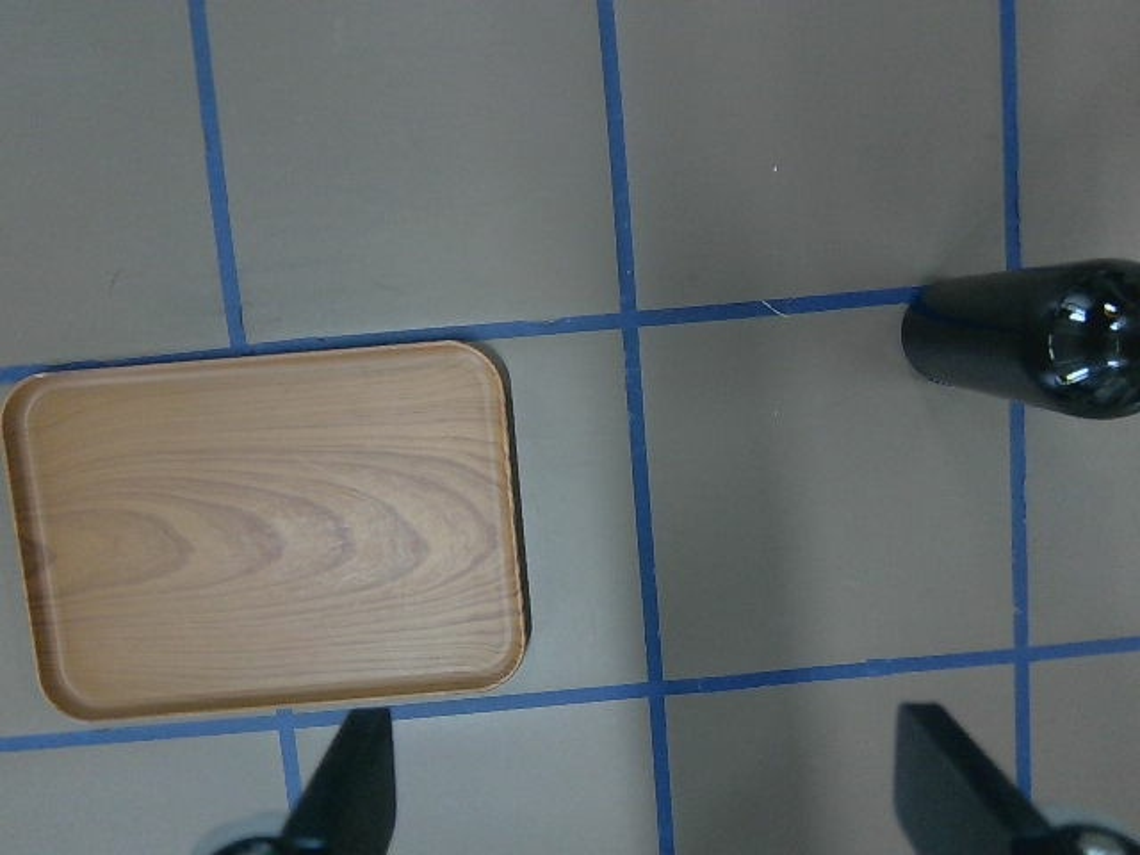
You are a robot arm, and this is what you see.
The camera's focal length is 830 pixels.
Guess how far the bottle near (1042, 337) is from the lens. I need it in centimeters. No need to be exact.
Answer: 37 centimeters
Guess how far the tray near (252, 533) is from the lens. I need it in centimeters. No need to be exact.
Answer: 52 centimeters
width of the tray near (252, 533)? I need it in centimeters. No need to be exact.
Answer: 31 centimeters
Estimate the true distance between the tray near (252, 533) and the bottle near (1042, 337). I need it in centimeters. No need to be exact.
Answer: 45 centimeters
